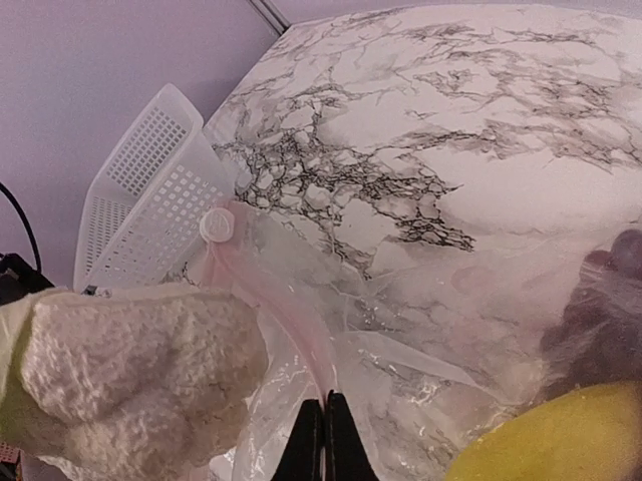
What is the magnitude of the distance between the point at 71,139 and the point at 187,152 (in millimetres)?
400

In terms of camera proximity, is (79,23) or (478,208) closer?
(478,208)

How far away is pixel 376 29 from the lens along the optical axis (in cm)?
43.3

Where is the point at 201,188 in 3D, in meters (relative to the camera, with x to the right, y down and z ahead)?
(-0.127, -0.055, 0.377)

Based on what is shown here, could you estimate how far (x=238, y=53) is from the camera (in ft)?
2.23

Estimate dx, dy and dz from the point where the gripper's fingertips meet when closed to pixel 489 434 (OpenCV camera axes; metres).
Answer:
(0.095, 0.056, 0.057)

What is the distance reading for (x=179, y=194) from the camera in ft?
1.18

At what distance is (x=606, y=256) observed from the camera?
0.16 meters

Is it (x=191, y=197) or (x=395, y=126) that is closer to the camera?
(x=395, y=126)

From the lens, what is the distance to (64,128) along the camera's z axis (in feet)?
1.68

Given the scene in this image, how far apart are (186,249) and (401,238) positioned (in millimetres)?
284

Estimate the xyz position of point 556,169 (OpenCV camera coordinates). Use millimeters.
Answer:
(177, -49, 206)

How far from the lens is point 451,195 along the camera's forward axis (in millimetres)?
250

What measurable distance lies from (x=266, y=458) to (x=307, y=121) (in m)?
0.36

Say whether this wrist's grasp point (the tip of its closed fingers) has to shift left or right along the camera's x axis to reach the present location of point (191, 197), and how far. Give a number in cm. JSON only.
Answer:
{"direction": "left", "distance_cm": 13.9}

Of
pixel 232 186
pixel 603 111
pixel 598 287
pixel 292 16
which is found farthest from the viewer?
pixel 292 16

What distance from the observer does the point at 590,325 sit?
0.15 metres

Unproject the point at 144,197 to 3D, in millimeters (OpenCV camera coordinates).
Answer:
(-171, -40, 324)

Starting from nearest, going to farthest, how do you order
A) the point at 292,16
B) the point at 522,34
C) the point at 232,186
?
the point at 522,34, the point at 232,186, the point at 292,16

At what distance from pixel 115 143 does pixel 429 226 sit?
24.00 inches

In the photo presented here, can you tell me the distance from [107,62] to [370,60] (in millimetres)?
489

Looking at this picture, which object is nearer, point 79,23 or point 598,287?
point 598,287

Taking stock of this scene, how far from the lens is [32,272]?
0.17m

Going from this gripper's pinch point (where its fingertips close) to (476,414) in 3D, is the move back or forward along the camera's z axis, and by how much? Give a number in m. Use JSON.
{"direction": "forward", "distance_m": 0.077}

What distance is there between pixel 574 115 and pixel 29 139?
2.568ft

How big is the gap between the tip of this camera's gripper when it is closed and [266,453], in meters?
0.18

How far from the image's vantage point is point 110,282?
0.37 meters
